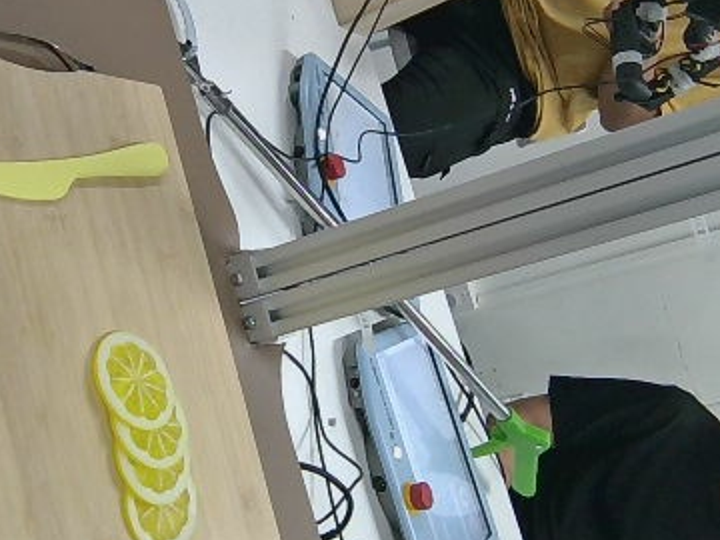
[request] In this picture, how far from the camera is pixel (x=557, y=469)?
[reply] 1.647 meters.
[request] In this picture, how far from the camera is pixel (x=121, y=273)?
[reply] 0.542 meters.
[request] What depth does the camera see pixel (x=211, y=249) at?
[reply] 0.648 meters.
